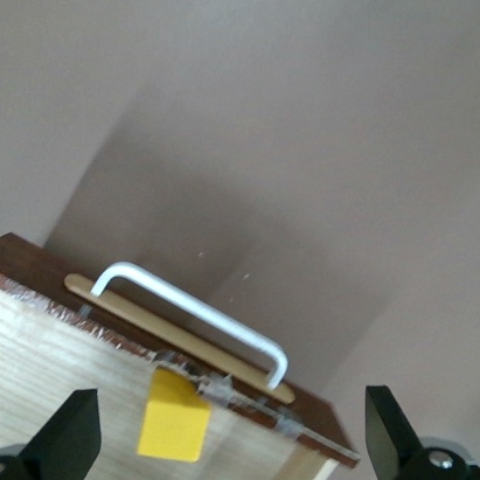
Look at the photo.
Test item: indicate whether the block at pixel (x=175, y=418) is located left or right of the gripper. left
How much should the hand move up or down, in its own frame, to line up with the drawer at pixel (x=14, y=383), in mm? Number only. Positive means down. 88
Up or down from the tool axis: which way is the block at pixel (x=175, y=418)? down
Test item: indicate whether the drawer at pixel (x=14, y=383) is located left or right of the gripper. left
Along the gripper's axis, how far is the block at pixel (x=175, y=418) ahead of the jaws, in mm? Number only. 168
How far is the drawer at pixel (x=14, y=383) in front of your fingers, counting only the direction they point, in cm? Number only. 19.6
